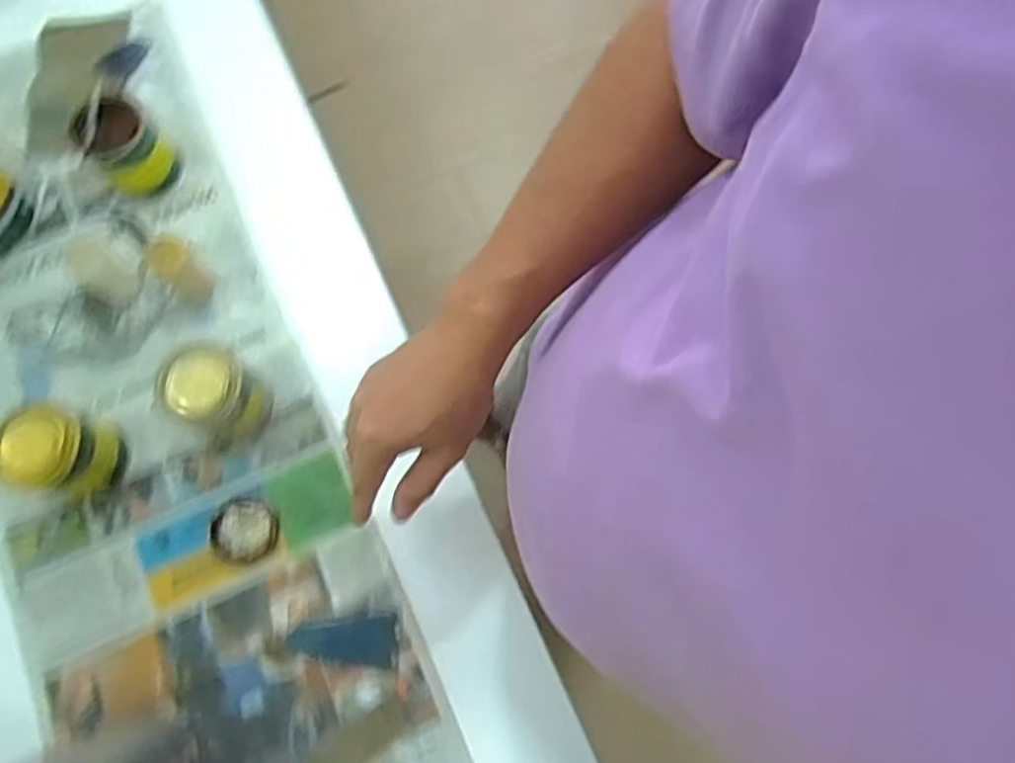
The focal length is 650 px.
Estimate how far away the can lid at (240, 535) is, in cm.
58.7
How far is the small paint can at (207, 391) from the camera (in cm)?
57.5
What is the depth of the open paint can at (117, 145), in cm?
64.3
